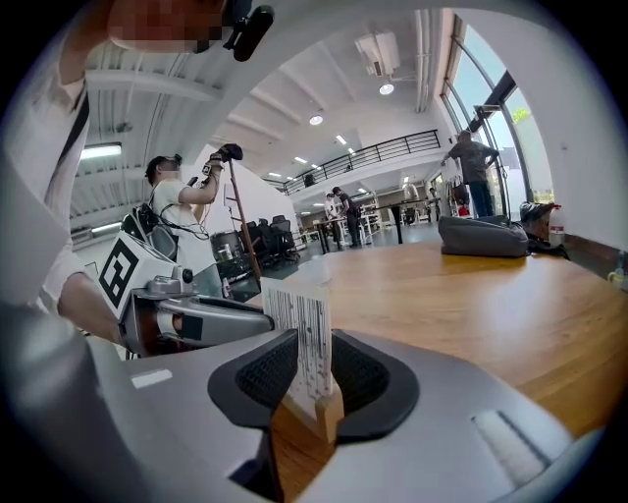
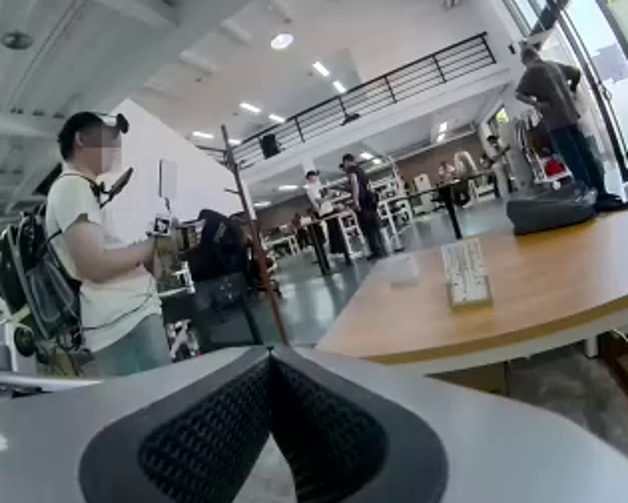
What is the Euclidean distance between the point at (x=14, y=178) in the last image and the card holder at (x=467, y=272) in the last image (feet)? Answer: 16.5
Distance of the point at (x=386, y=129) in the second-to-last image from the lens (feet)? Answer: 13.4
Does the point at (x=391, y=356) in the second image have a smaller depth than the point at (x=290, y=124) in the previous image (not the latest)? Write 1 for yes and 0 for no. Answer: 1
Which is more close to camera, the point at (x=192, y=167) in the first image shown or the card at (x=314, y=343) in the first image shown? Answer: card at (x=314, y=343) in the first image shown
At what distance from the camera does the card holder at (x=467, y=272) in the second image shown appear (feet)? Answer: 2.2
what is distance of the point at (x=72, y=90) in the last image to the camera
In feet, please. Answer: 6.4
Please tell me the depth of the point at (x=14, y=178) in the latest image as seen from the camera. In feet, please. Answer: 9.4
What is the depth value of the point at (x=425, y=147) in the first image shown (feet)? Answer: 12.2
